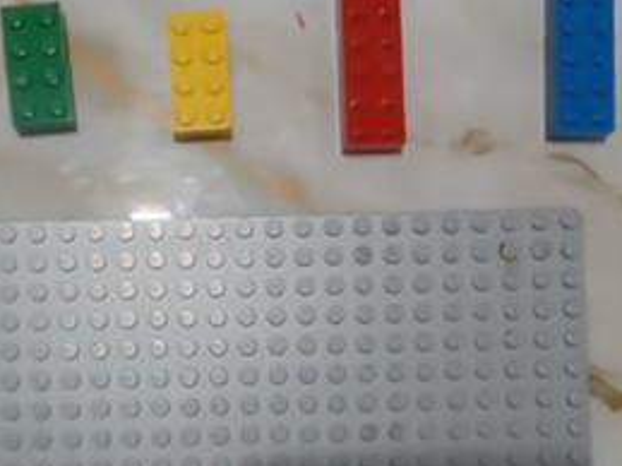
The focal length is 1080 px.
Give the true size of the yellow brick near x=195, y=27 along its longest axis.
3.3 cm.

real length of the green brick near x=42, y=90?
3.3 cm.

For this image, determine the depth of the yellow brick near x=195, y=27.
28.8 cm.

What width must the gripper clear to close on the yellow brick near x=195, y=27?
1.5 cm.

